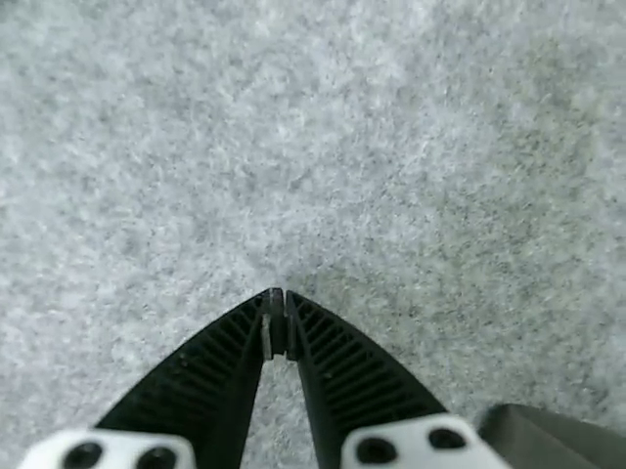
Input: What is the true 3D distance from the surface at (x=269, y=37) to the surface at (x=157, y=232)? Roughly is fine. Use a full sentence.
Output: The direct distance between the surface at (x=269, y=37) and the surface at (x=157, y=232) works out to 6 centimetres.
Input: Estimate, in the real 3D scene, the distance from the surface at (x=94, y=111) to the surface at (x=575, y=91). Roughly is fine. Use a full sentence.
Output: Measured point to point, the surface at (x=94, y=111) and the surface at (x=575, y=91) are 14 centimetres apart.
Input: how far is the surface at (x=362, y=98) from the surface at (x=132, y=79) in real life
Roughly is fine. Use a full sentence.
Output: The distance of the surface at (x=132, y=79) from the surface at (x=362, y=98) is about 6 centimetres.
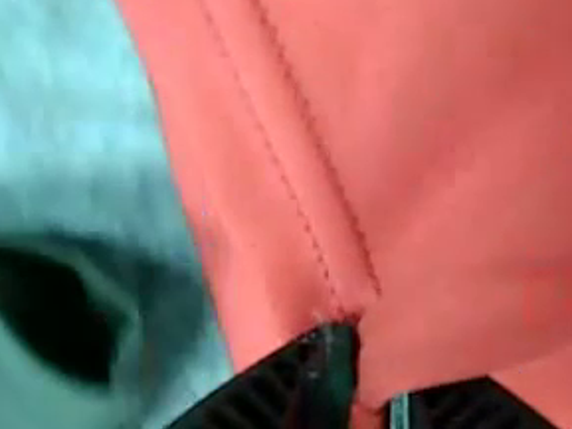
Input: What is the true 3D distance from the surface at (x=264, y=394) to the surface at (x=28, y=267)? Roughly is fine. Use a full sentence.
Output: The direct distance between the surface at (x=264, y=394) and the surface at (x=28, y=267) works out to 7 centimetres.
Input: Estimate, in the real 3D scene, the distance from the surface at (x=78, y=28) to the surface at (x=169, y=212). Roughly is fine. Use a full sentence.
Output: Measured point to point, the surface at (x=78, y=28) and the surface at (x=169, y=212) are 4 centimetres apart.
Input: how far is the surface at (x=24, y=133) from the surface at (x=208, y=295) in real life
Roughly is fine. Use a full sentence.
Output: The distance of the surface at (x=208, y=295) from the surface at (x=24, y=133) is about 4 centimetres.
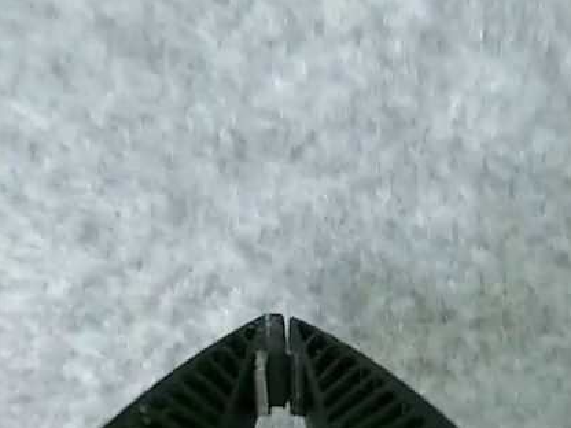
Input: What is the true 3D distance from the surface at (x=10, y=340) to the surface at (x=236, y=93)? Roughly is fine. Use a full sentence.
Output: The direct distance between the surface at (x=10, y=340) and the surface at (x=236, y=93) works out to 8 centimetres.
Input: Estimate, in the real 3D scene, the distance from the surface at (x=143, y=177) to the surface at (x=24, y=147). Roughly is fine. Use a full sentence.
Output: Measured point to point, the surface at (x=143, y=177) and the surface at (x=24, y=147) are 3 centimetres apart.
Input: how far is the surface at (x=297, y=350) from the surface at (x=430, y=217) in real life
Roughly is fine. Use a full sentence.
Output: The distance of the surface at (x=430, y=217) from the surface at (x=297, y=350) is about 5 centimetres.
